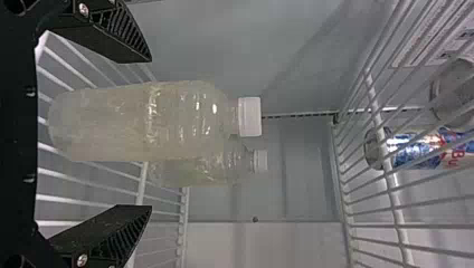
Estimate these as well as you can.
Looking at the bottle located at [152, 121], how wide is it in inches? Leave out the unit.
2.2
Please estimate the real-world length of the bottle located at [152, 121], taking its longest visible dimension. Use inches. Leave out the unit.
5.9
